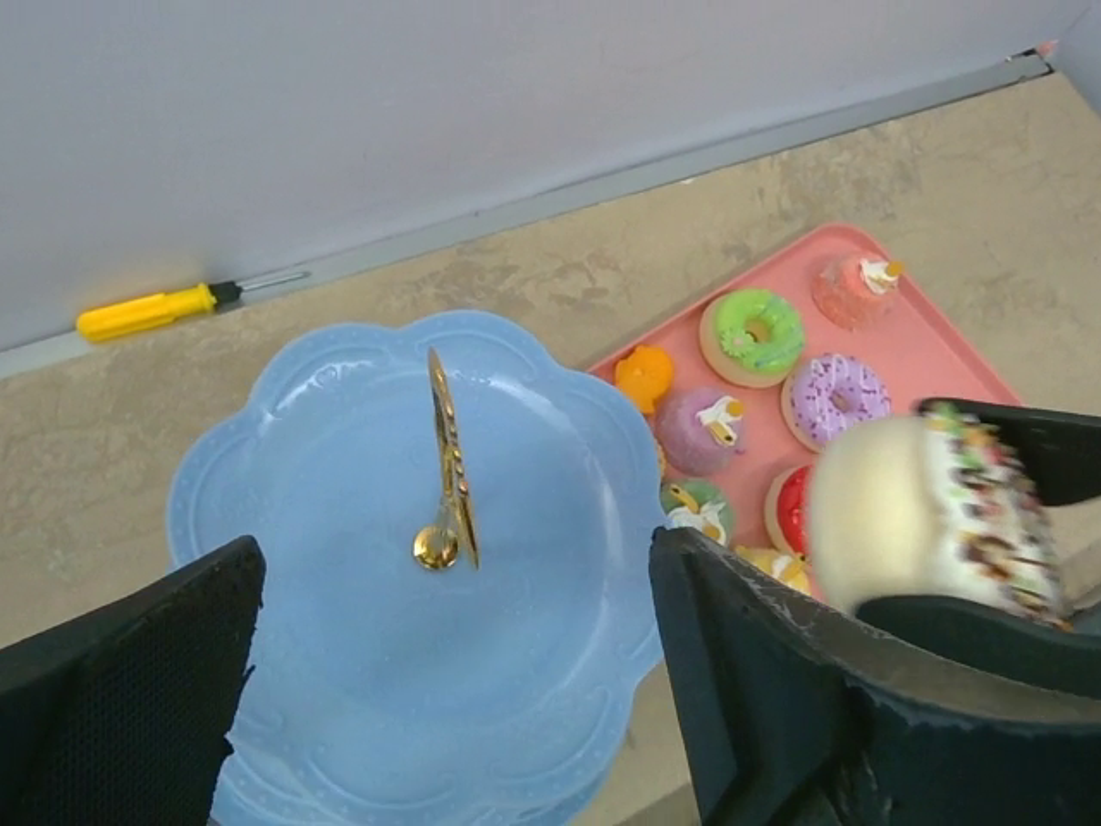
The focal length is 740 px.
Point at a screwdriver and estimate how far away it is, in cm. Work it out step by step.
Pixel: (143, 314)
Endpoints: (79, 330), (307, 271)
Apparent span = √((307 - 79)² + (330 - 271)²) = 236 px
Real span ≈ 14.5 cm
Depth = focal length × real span / apparent span = 740 × 14.5 / 236 = 45.5 cm
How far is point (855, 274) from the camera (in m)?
0.512
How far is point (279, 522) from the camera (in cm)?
22.7
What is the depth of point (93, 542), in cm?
40.9
